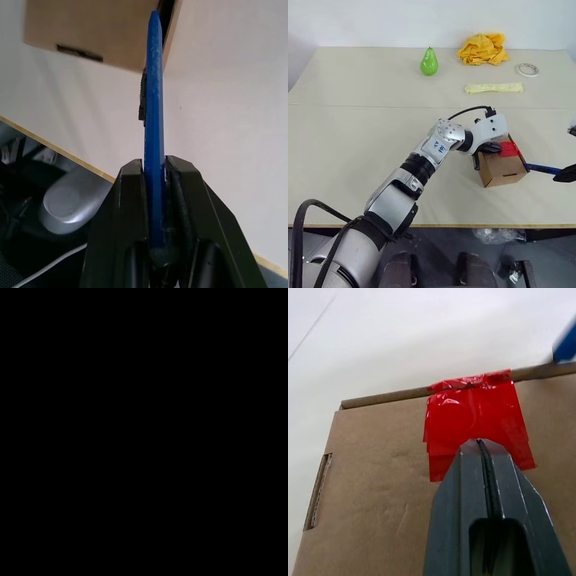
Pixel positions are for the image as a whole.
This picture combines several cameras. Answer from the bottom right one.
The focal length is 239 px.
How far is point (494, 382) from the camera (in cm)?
12.5
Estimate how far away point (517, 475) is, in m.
0.068
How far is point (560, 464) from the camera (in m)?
0.105
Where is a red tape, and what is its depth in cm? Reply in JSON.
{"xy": [475, 422], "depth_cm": 10.9}
